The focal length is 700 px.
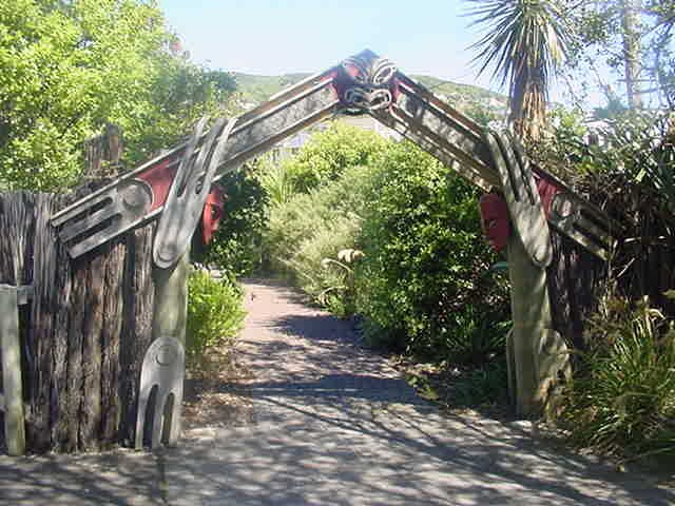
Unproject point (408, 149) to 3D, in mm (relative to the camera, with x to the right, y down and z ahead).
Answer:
(899, -1312, 8797)

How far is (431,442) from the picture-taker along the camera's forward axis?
215 inches

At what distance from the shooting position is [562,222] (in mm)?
5953

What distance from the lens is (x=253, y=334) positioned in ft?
33.8

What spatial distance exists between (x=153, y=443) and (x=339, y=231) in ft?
28.2

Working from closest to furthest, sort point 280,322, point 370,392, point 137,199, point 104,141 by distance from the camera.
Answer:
point 137,199, point 370,392, point 104,141, point 280,322

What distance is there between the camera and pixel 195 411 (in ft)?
20.1

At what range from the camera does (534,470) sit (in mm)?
4820

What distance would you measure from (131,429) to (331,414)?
1.83 metres

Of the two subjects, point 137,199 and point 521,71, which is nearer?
point 137,199

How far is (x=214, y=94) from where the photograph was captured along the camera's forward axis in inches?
422

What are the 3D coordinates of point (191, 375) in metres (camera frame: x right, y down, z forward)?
(-1.49, 1.25, 7.11)

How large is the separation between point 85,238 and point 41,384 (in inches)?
42.6

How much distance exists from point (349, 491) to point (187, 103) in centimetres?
790

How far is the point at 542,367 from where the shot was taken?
231 inches

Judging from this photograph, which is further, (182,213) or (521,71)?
(521,71)

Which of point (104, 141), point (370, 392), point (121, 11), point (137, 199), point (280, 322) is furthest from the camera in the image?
point (121, 11)

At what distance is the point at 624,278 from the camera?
6141 millimetres

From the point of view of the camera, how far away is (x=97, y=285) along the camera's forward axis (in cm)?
509

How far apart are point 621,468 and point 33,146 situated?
10.8 m

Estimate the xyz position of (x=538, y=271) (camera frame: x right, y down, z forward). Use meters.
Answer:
(1.71, 0.16, 5.92)

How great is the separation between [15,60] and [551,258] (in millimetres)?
9417

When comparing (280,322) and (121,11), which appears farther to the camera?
(121,11)
